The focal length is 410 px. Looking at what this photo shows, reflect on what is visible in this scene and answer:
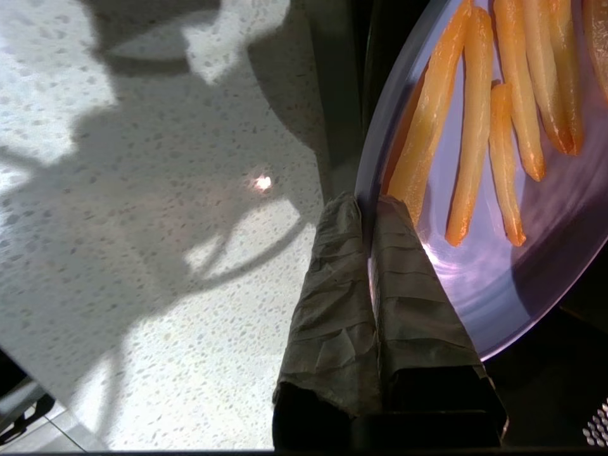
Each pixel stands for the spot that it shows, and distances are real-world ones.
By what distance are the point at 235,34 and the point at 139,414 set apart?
22.2cm

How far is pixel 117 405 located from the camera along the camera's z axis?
9.57 inches

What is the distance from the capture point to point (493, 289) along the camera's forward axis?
22.0 cm

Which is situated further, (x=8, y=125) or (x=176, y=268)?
(x=176, y=268)

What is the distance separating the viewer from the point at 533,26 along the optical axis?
6.43 inches

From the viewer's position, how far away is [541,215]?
21.6 centimetres

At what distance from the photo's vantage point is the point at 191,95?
0.628 feet

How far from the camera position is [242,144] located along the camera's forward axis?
216 millimetres

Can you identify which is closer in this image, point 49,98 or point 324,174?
point 49,98

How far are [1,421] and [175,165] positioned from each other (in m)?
0.15

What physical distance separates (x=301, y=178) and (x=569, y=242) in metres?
0.16

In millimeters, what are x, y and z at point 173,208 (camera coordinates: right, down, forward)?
(-65, -9, 210)

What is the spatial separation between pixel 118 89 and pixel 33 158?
0.04 metres

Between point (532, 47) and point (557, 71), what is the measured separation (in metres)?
0.02

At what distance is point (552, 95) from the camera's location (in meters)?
0.18

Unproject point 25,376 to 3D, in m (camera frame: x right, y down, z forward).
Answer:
(-0.132, 0.071, 0.203)

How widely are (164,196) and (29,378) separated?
109 mm

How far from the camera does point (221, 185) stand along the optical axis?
0.22 metres

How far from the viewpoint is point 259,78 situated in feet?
0.68

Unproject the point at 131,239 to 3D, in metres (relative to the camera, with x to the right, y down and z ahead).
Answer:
(-0.083, 0.005, 0.204)

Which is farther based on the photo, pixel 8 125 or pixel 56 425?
pixel 56 425
